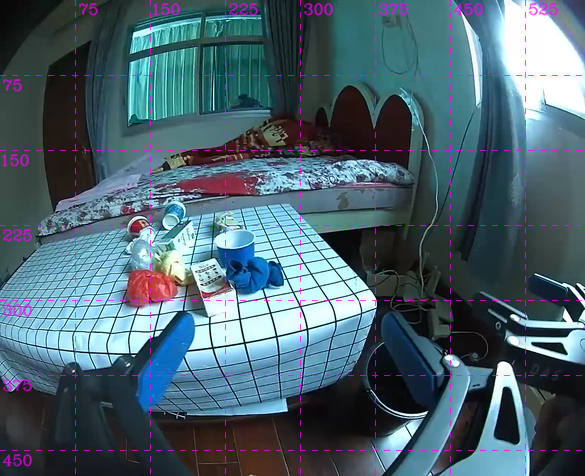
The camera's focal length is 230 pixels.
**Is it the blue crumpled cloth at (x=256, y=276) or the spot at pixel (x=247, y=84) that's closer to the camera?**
The blue crumpled cloth at (x=256, y=276).

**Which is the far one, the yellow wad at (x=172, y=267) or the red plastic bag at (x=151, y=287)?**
The yellow wad.

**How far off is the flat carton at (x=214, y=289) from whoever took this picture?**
12.8 inches.

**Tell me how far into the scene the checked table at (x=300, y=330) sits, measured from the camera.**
12.0 inches.

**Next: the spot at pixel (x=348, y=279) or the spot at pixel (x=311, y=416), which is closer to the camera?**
The spot at pixel (x=348, y=279).

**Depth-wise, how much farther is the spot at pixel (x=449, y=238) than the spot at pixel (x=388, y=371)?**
12.1 inches.

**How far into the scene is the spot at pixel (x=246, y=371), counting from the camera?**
12.3 inches.

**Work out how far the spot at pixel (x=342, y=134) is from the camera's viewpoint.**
60.7 inches.

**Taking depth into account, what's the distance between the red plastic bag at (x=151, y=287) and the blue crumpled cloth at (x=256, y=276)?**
7.1 inches.

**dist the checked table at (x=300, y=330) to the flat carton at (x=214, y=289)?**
5.6 inches.

